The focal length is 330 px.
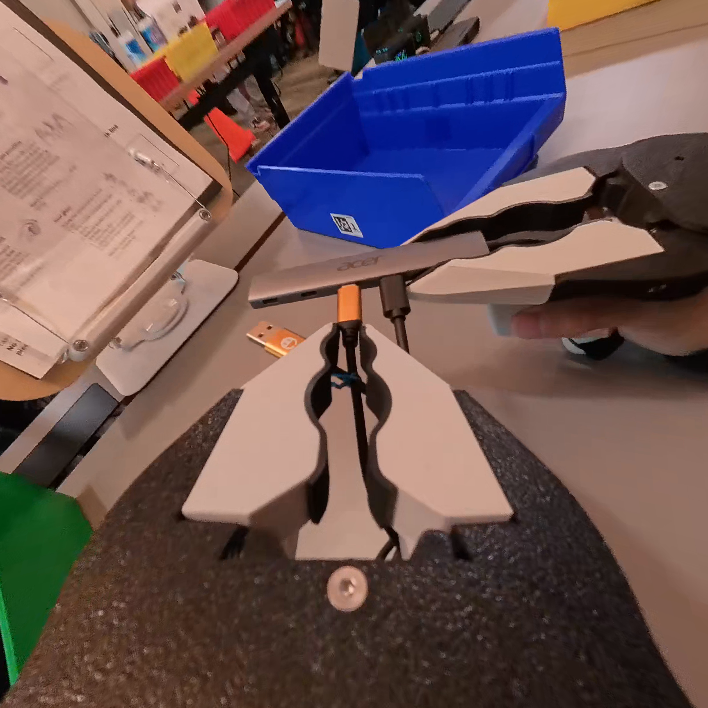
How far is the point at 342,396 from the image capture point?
297 mm

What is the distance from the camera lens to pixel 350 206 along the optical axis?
35.6cm

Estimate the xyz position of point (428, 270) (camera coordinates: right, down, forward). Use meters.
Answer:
(0.035, -0.039, 0.158)

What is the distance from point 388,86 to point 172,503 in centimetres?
54.6

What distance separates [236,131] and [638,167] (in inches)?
142.26

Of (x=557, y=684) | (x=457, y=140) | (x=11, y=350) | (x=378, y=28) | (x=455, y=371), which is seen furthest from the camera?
(x=378, y=28)

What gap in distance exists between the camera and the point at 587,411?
0.714ft

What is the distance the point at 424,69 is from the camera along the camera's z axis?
1.319 ft

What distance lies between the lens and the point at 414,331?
1.015 ft

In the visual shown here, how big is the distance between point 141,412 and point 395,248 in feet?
1.248

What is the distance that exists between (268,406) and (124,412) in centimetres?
41.9

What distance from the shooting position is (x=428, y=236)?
16.9cm

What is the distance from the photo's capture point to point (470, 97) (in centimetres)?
38.8

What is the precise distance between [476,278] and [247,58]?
2236 millimetres

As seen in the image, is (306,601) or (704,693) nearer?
(306,601)

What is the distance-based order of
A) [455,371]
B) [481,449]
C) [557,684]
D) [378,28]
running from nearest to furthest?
[557,684] → [481,449] → [455,371] → [378,28]

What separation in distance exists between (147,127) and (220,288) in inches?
7.64

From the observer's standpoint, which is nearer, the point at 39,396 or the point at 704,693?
the point at 704,693

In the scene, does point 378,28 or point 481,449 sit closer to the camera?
point 481,449

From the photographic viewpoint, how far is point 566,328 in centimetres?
16.4

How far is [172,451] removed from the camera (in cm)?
7.6

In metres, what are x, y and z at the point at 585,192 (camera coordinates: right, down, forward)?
(0.108, -0.075, 0.158)

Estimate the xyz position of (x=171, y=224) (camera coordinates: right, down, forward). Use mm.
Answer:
(-205, -144, 371)
